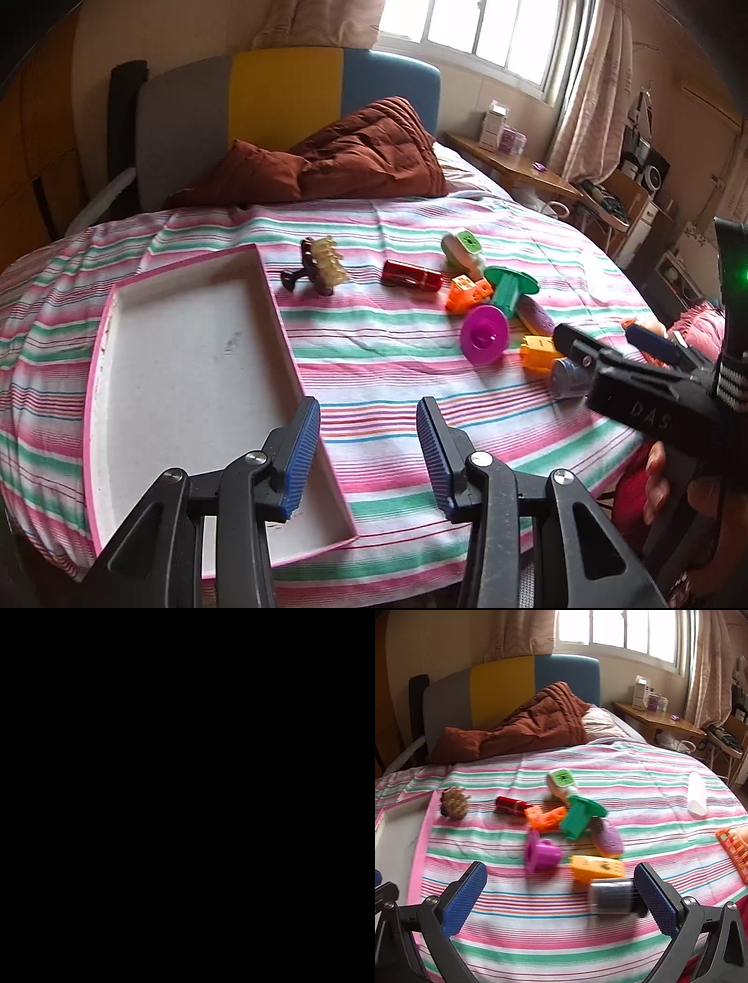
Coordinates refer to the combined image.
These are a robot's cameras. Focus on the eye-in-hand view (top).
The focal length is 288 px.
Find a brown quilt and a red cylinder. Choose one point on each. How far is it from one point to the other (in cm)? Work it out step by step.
Brown quilt: pixel (337, 164), depth ≈ 42.8 cm
Red cylinder: pixel (411, 276), depth ≈ 32.3 cm
Offset in the image plane ≈ 23.9 cm
Depth offset = 42.8 − 32.3 = 10.5 cm
Distance = √(offset in the image plane² + depth offset²) = √(23.9² + 10.5²) = 26.1 cm
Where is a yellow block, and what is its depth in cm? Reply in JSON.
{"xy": [538, 351], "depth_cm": 25.7}
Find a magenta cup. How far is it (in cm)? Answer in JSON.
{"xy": [484, 334], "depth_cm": 26.6}
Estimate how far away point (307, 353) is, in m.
0.248
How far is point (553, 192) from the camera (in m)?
0.908
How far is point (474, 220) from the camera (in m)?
0.492
